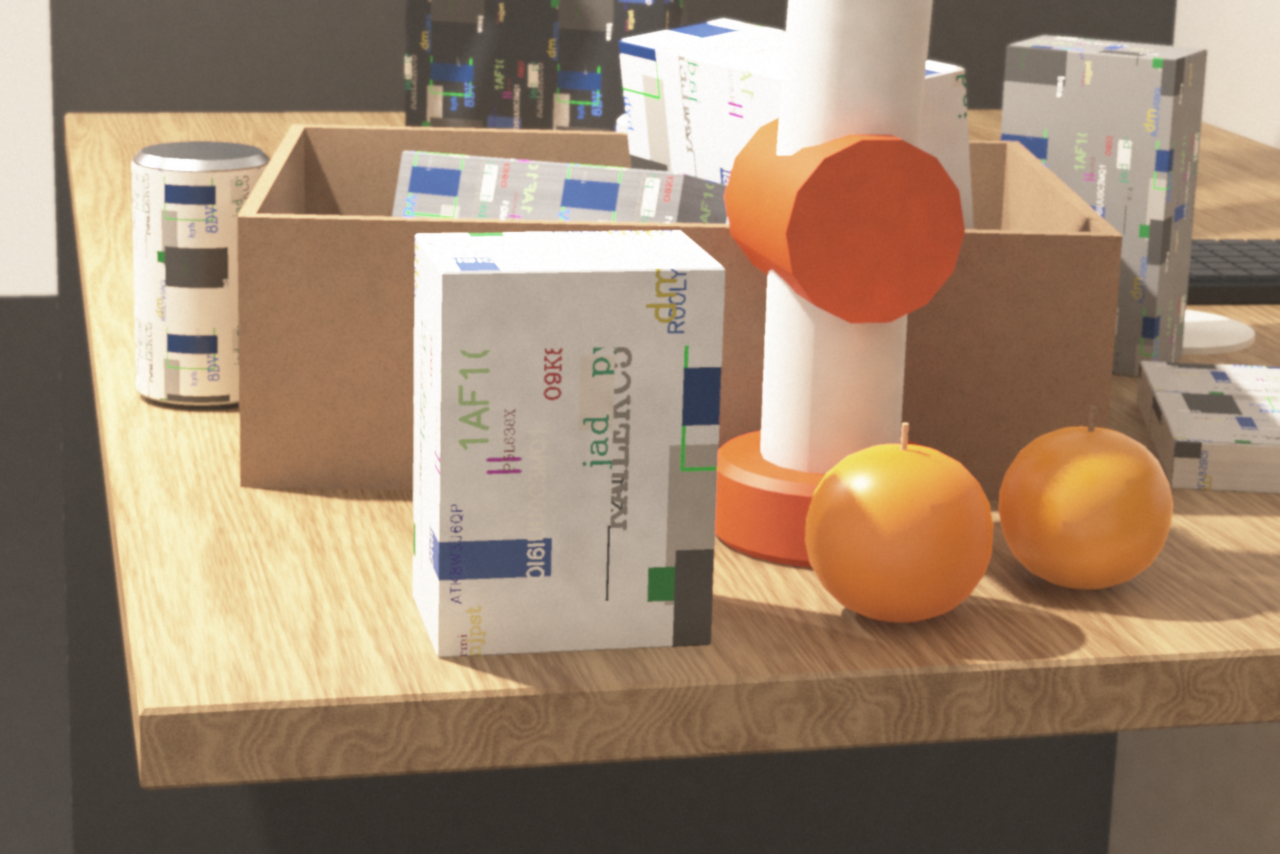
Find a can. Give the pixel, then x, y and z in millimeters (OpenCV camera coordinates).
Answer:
(189,269), at (-214, -75, 1263)

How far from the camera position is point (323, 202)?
138.6cm

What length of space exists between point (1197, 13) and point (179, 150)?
1294 mm

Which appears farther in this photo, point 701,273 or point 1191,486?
point 1191,486

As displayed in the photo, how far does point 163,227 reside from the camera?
1261 mm

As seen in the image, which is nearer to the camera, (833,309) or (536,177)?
(833,309)

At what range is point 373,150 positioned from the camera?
1380mm

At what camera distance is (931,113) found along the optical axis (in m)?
1.167

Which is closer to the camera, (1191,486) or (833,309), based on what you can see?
(833,309)

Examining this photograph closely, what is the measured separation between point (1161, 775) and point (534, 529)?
161.8 cm

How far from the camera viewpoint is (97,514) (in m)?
2.278

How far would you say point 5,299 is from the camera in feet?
18.753

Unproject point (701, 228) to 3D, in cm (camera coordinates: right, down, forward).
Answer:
(2.6, -8.5, 114.0)

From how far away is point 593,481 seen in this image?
37.62 inches

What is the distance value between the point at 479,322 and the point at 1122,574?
0.284m

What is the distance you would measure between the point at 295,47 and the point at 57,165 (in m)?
0.219

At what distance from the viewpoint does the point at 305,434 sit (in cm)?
115.7

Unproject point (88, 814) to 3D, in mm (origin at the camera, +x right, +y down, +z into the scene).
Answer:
(-487, 342, 2347)
